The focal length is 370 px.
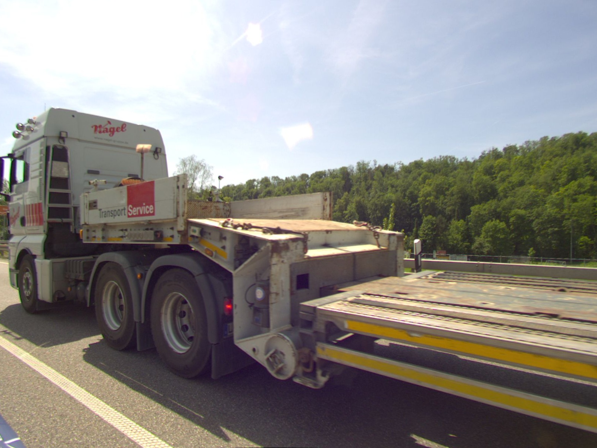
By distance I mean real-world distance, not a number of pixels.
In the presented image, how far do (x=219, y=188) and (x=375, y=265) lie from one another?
4.76ft

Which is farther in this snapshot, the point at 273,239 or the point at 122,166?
the point at 122,166

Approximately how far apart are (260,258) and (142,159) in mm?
3131

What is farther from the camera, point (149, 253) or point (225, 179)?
point (149, 253)

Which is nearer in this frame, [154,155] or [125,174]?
[125,174]

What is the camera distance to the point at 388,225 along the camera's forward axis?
256 cm

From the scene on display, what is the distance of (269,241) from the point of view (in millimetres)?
2907

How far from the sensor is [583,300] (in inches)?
105

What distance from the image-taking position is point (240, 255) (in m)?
3.99

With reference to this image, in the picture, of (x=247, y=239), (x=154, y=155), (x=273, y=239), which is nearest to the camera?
(x=273, y=239)

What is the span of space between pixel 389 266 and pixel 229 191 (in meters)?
1.42

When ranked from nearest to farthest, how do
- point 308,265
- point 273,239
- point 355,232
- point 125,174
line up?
point 355,232 < point 273,239 < point 308,265 < point 125,174

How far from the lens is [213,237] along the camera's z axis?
3238 millimetres

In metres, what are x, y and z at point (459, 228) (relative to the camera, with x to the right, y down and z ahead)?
(1.63, 0.04, 3.89)

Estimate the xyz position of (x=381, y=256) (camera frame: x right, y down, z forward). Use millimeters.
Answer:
(546, 206, 2479)

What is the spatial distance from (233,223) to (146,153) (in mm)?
3577

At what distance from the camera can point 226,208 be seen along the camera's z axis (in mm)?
3086

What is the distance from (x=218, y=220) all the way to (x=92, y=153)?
10.3 feet

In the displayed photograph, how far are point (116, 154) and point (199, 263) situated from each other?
2.10 metres

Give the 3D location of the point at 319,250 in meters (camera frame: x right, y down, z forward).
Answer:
(0.15, 0.18, 2.64)

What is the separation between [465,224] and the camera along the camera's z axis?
4.15m

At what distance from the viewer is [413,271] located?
7.67ft

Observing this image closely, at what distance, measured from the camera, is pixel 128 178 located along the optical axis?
5702 millimetres
